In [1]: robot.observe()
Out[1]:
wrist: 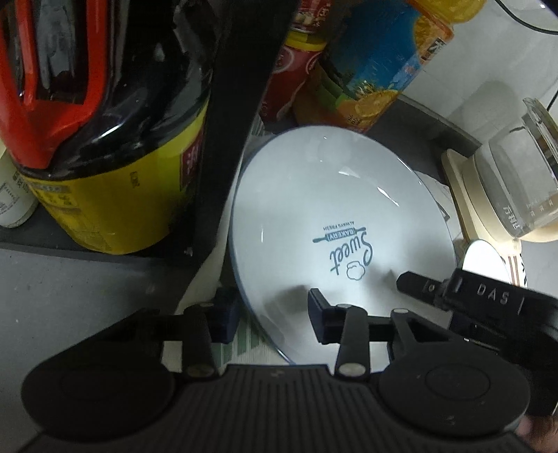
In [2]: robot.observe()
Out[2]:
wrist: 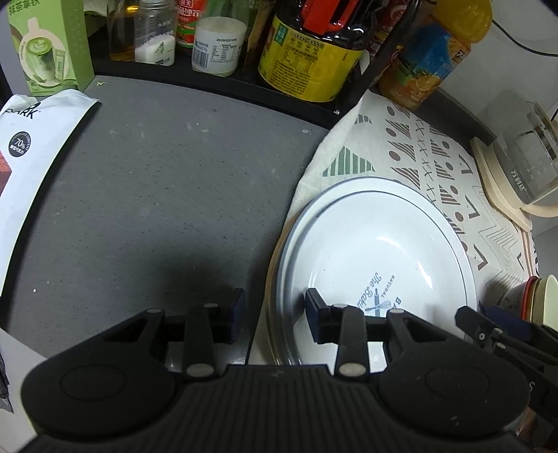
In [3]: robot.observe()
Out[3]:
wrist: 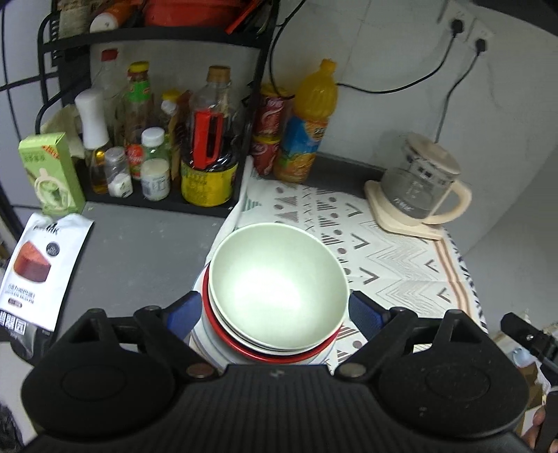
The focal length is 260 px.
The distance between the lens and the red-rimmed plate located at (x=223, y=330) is 24.2 centimetres.
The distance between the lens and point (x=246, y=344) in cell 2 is 17.7 centimetres.
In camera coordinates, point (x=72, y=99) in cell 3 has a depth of 38.8 centimetres.
